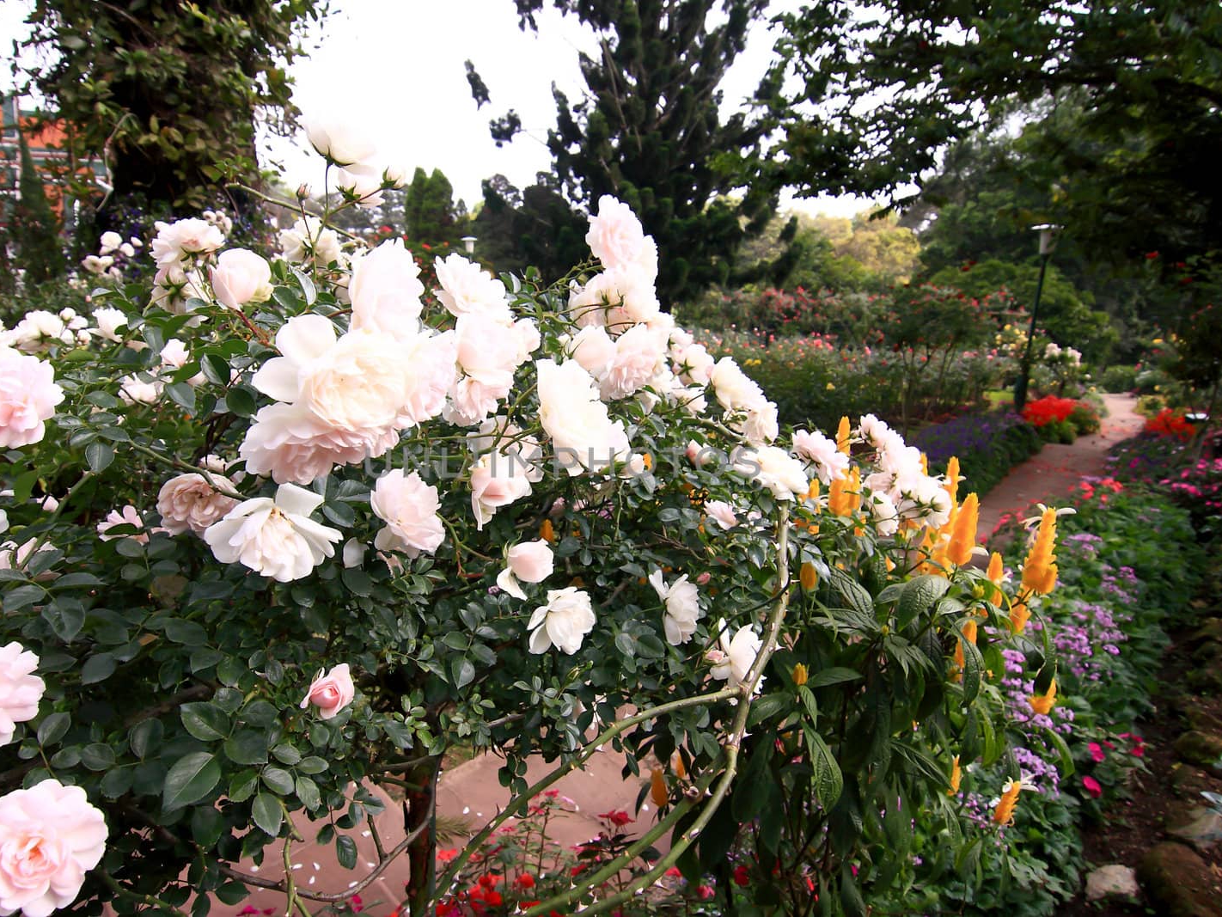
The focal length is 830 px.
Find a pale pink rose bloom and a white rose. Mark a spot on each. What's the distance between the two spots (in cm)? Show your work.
Pale pink rose bloom: at (307, 444), depth ~ 46.4 cm
White rose: at (275, 535), depth ~ 47.1 cm
Gap across the image ~ 5.5 cm
Depth gap = 47.1 - 46.4 = 0.7 cm
Total distance = sqrt(gap across the image**2 + depth gap**2) = sqrt(5.5**2 + 0.7**2) = 5.5 cm
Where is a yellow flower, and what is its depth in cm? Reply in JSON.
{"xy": [1042, 557], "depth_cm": 89.4}
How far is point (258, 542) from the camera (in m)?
0.466
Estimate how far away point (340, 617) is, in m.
0.583
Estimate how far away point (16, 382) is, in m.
0.518
